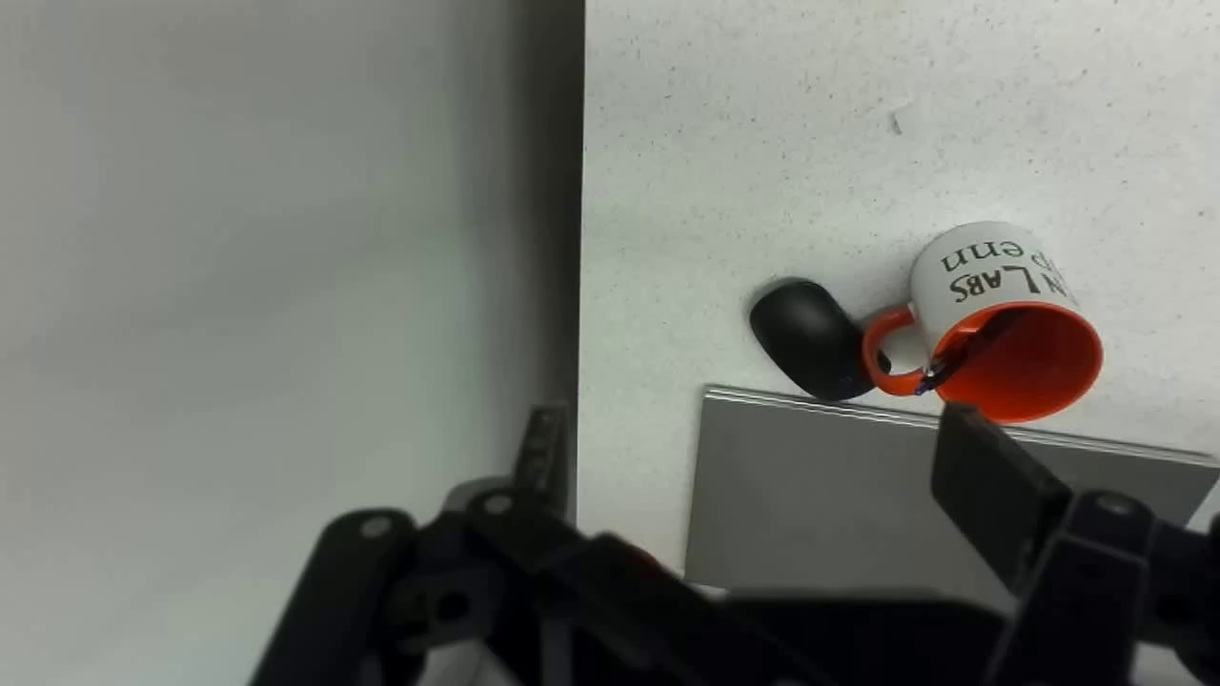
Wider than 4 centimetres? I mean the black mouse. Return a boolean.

true

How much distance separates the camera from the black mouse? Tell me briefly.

It's about 48.8 centimetres away.

